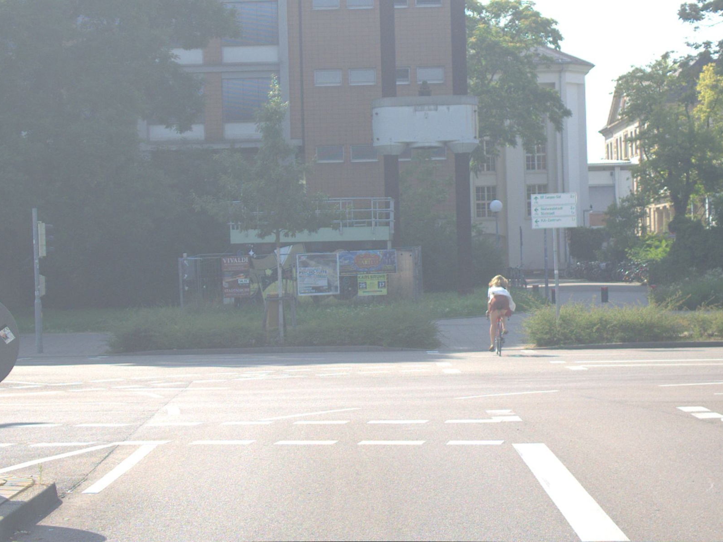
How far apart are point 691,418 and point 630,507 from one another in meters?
4.82

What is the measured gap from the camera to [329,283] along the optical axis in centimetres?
4500

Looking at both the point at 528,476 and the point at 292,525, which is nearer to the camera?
the point at 292,525

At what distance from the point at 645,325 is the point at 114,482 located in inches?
953

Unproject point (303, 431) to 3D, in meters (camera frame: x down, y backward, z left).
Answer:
(1.41, -13.67, 0.51)

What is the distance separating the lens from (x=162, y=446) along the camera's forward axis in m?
12.6

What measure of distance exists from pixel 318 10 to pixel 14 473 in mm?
63736

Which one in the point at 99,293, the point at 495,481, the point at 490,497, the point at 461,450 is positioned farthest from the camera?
the point at 99,293

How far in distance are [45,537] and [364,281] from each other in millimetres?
37745

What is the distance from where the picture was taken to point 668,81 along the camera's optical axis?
71941mm

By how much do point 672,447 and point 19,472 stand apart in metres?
4.87

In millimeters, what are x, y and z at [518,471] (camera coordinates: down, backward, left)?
(1384, -10744, -1085)

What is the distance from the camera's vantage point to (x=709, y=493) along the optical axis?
31.7 feet

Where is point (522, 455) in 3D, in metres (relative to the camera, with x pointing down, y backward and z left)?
(1.35, -11.39, -1.18)

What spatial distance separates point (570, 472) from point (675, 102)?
63.7 m

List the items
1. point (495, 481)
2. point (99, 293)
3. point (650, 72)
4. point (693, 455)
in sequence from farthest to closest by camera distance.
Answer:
point (650, 72)
point (99, 293)
point (693, 455)
point (495, 481)

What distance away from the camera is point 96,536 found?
27.7 ft

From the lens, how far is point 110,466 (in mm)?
11328

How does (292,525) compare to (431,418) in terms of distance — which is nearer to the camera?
(292,525)

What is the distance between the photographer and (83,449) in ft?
41.3

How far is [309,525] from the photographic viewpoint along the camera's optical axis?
28.8 ft

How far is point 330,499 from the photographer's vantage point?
31.7 ft
